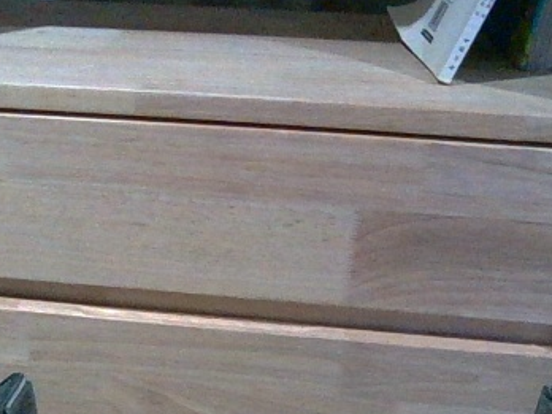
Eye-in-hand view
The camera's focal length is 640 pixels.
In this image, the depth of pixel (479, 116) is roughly 38.6 cm.
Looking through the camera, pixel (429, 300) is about 44.3 cm away.
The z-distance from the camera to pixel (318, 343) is 46.6 cm.
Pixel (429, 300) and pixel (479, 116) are 13.1 cm apart.
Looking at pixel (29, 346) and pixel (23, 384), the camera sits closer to pixel (23, 384).
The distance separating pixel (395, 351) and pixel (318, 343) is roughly 5.7 cm.
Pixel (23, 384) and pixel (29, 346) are 43.4 cm apart.
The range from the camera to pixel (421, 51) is 48.7 cm.
